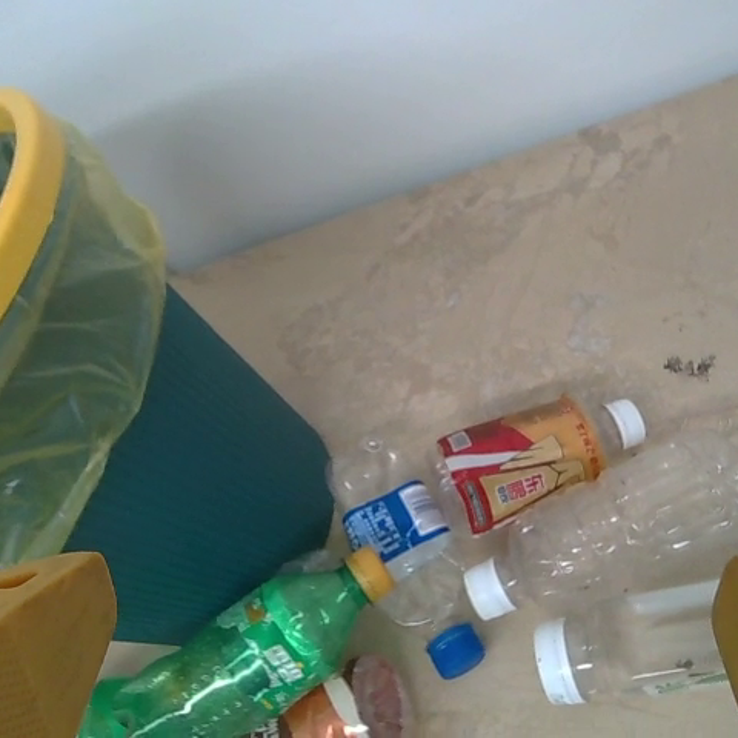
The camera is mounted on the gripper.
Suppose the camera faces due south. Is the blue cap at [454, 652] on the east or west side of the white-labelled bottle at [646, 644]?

east

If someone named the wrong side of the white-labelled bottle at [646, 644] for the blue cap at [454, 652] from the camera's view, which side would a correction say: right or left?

left

